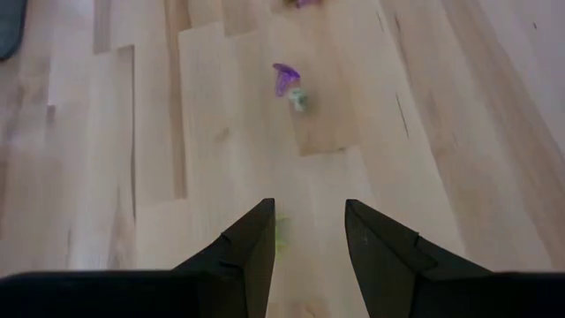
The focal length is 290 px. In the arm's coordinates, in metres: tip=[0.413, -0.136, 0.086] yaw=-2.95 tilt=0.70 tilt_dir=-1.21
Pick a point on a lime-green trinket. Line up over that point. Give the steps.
Lime-green trinket: pixel (282, 233)
Spot straight below the gripper: (319, 233)
Offset right in the picture ≈ -0.025 m
Offset up in the picture ≈ 0.001 m
Picture right, in the arm's axes = (cos(yaw), sin(yaw)) = (cos(-2.95), sin(-2.95)) = (-0.982, -0.190)
Picture up, in the arm's axes = (-sin(yaw), cos(yaw)) = (0.190, -0.982)
Move = offset right × picture right + offset up × picture up = -0.025 × (-0.982, -0.190) + 0.001 × (0.190, -0.982) = (0.025, 0.004) m
Goal = tip + move = (0.413, -0.136) + (0.025, 0.004) = (0.438, -0.132) m
Length of the move = √(0.025² + 0.004²) = 0.025 m
Lined up already (within 0.02 m)? 0.025 ≥ 0.02, so no
